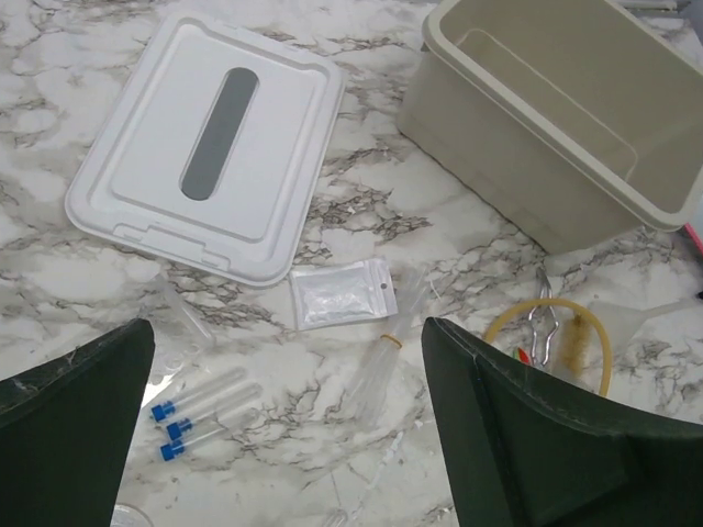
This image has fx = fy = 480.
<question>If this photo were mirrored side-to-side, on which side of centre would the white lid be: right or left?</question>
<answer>right</answer>
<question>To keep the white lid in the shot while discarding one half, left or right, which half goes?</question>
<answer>right</answer>
